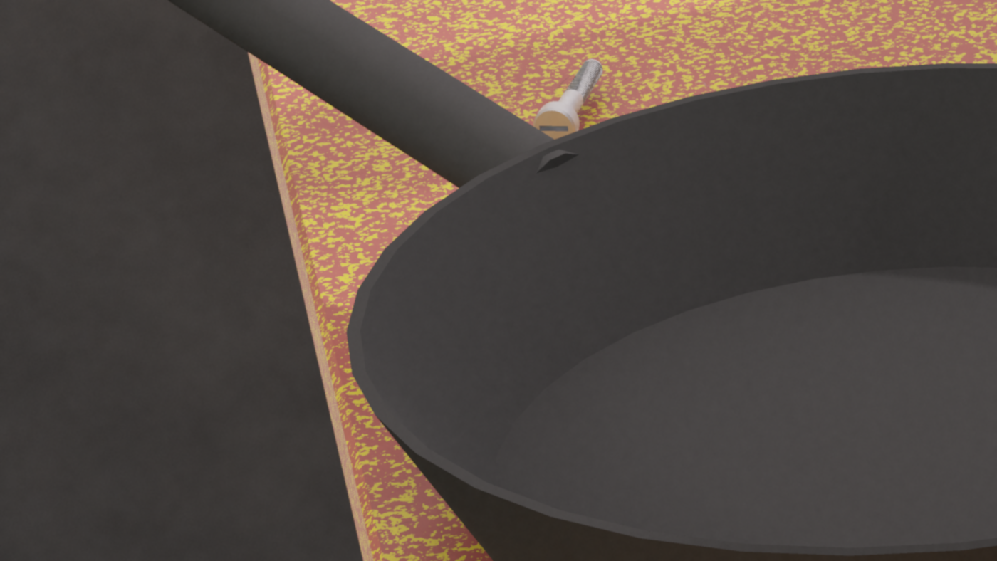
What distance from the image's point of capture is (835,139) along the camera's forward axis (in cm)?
100.4

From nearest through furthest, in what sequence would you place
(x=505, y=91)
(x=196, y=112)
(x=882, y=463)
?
(x=882, y=463), (x=505, y=91), (x=196, y=112)

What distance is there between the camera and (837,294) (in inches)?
39.04

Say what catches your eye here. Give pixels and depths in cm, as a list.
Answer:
- bolt (569, 103): 110.3 cm

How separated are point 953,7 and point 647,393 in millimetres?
245

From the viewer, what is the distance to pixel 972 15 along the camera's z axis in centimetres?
115.2

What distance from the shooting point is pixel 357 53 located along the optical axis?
1023 mm

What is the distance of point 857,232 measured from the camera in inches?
39.45

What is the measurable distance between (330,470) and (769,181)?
1125 millimetres

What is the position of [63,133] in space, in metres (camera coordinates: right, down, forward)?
(-0.209, -0.070, 2.017)

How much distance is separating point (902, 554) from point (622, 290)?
204mm

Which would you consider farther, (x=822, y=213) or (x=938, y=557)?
(x=822, y=213)

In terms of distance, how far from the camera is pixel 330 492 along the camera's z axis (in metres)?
2.115

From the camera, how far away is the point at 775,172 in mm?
1002

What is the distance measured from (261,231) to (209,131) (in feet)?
0.194

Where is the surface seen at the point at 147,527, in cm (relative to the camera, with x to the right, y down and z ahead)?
(-17.6, 12.4, 210.9)

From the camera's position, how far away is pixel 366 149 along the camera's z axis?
43.68 inches
